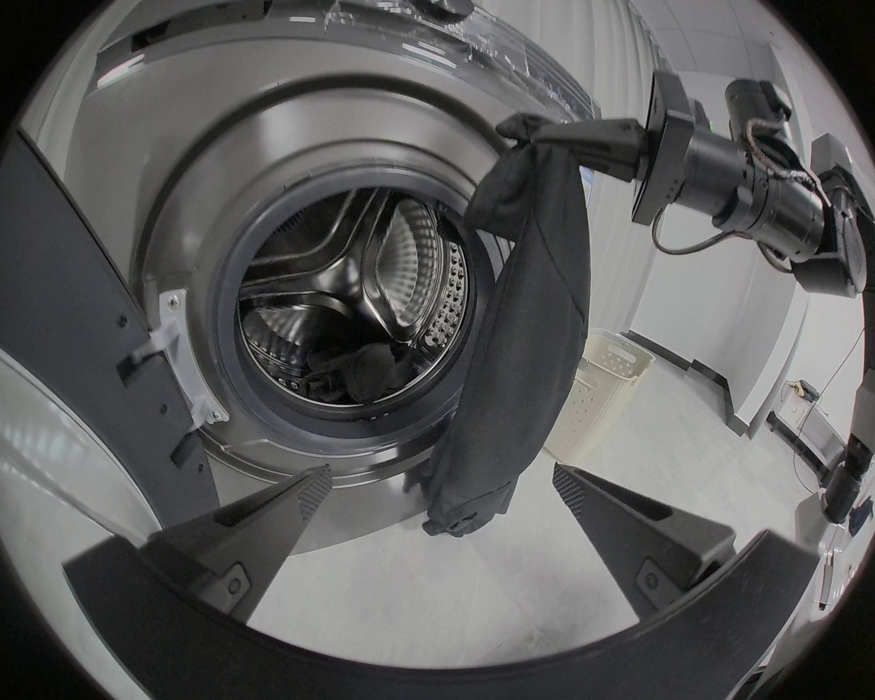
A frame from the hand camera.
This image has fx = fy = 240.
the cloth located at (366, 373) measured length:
195 mm
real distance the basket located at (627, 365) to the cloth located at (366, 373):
894 mm
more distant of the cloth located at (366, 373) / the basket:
The basket
